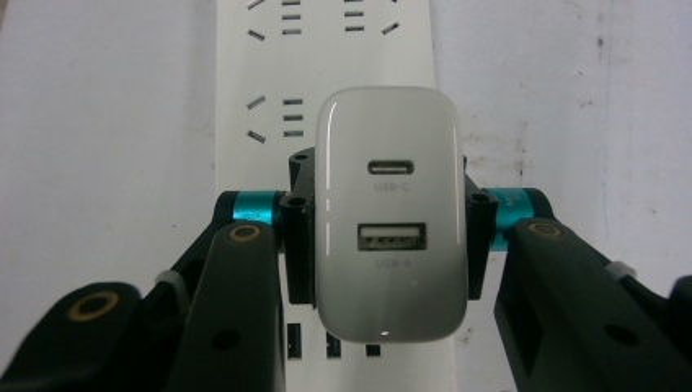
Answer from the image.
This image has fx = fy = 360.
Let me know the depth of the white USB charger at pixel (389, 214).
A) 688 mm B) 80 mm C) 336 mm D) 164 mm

B)

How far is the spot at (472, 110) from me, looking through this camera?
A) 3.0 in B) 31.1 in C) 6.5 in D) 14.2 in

C)

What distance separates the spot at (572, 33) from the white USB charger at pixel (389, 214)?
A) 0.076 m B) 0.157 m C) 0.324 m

B)

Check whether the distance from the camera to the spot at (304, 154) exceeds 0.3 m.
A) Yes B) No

B)

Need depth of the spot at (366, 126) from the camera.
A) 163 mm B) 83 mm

B)

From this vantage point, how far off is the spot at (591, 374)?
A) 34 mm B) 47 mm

B)

